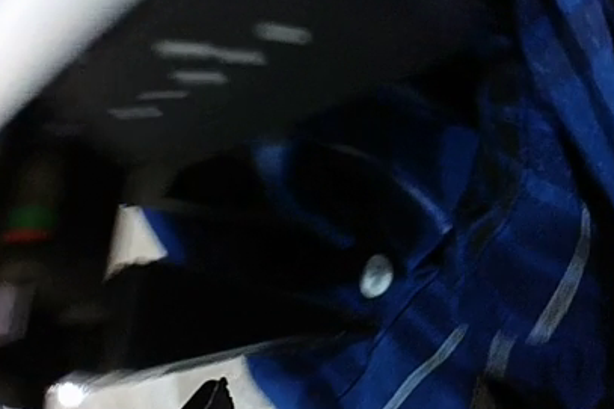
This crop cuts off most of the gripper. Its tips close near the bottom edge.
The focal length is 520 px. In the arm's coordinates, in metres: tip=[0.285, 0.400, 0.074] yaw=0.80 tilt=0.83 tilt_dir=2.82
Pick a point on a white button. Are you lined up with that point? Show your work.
White button: pixel (379, 270)
Going straight down, the gripper lands at: (404, 380)
Gap right in the picture: about -0.007 m
Gap up in the picture: about 0.029 m
Picture right, in the arm's axes = (cos(yaw), sin(yaw)) = (cos(0.80), sin(0.80)) = (0.697, 0.717)
Picture up, in the arm's axes = (-sin(yaw), cos(yaw)) = (-0.717, 0.697)
Move = gap right * picture right + gap up * picture up = -0.007 * (0.697, 0.717) + 0.029 * (-0.717, 0.697) = (-0.026, 0.015) m
Target = tip + move = (0.285, 0.400) + (-0.026, 0.015) = (0.259, 0.415) m
Distance to move = sqrt((-0.026)^2 + 0.015^2) = 0.030 m
Lined up (within 0.02 m)? 0.030 >= 0.02, so no
